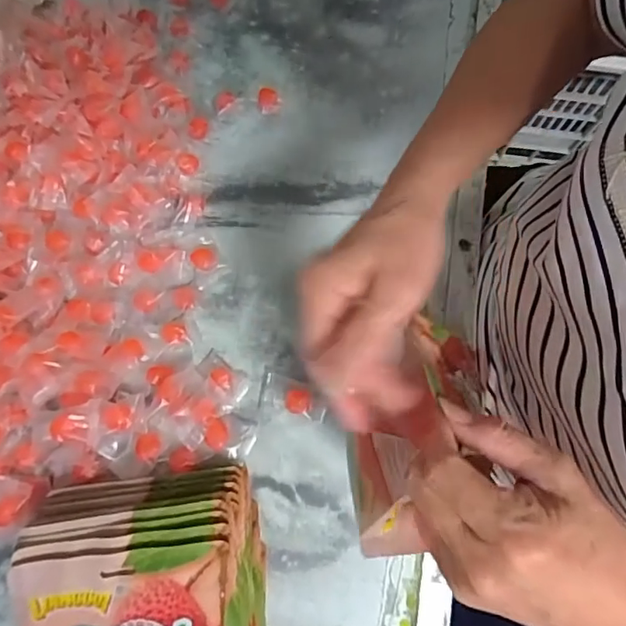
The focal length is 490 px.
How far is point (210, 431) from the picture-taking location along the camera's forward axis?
428 mm

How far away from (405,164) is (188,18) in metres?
0.366

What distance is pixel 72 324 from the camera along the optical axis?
43.6cm

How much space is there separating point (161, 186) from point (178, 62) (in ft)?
0.453

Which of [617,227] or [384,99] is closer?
[617,227]

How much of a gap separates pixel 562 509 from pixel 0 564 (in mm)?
432

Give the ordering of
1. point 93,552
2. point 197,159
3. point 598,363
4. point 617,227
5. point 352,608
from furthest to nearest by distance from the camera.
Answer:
point 197,159 > point 352,608 > point 93,552 > point 598,363 > point 617,227

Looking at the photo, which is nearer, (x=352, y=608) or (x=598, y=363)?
(x=598, y=363)

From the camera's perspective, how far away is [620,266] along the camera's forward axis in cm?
23.7

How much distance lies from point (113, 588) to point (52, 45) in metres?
0.498

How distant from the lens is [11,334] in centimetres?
42.5

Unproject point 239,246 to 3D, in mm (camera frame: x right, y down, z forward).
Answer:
(-69, -66, 458)

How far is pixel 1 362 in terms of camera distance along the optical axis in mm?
422

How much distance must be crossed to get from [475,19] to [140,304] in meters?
0.447

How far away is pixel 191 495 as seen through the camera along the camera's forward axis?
1.273 feet

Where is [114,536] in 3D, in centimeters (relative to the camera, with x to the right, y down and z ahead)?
(-13.9, 15.3, 37.2)

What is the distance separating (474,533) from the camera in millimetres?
218

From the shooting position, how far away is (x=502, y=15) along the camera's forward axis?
30.1 cm

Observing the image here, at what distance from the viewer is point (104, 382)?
0.423 meters

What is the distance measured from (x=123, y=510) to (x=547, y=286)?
0.337m

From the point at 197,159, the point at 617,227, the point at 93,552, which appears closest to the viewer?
the point at 617,227

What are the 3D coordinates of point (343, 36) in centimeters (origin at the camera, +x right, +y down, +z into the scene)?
(3.3, -29.8, 48.3)

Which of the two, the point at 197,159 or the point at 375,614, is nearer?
the point at 375,614
